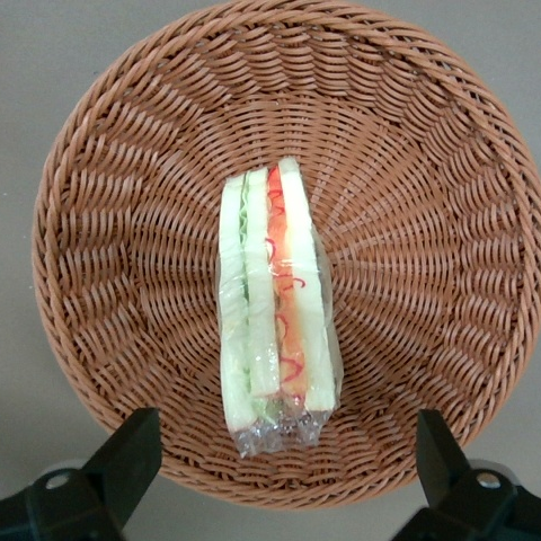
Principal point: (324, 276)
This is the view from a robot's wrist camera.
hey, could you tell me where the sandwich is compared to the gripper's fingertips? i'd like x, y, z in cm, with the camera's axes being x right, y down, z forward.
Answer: (-1.1, -3.9, 3.7)
